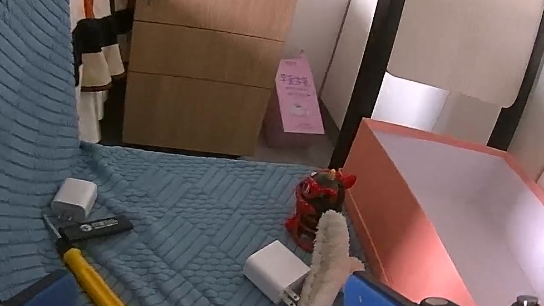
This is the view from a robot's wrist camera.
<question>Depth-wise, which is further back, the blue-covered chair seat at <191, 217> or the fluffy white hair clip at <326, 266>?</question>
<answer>The blue-covered chair seat is further away.</answer>
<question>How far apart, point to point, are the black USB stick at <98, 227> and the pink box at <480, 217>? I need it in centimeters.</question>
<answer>Close to 61 cm.</answer>
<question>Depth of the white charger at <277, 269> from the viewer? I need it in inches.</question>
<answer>16 in.</answer>
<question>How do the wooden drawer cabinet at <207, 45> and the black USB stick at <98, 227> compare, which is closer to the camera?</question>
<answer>The black USB stick is nearer the lens.</answer>
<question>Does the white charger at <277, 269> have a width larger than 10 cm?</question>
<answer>no</answer>
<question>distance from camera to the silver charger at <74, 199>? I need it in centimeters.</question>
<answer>Estimated at 45 cm.</answer>
